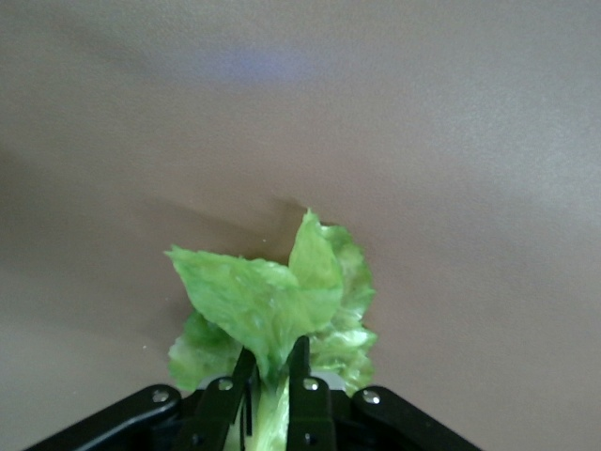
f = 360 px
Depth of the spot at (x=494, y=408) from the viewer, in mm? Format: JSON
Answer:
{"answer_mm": 184}
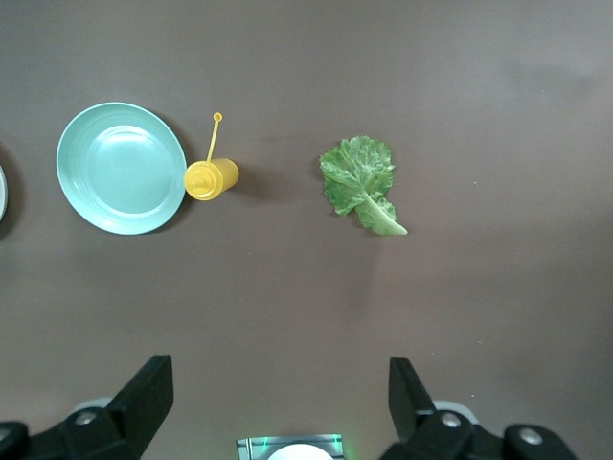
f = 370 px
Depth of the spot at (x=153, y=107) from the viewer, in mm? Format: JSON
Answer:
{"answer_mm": 563}
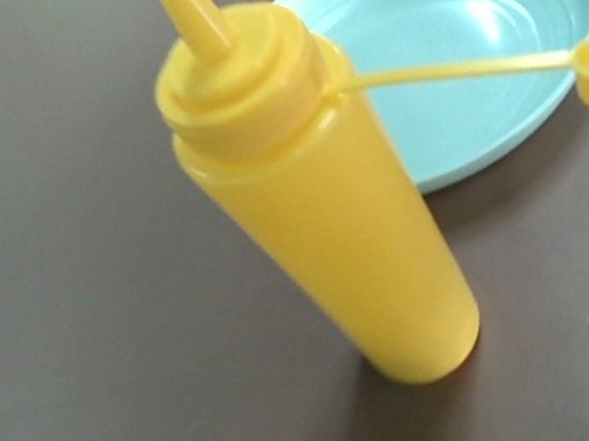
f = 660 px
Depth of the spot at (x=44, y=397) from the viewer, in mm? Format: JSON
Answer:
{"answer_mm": 332}
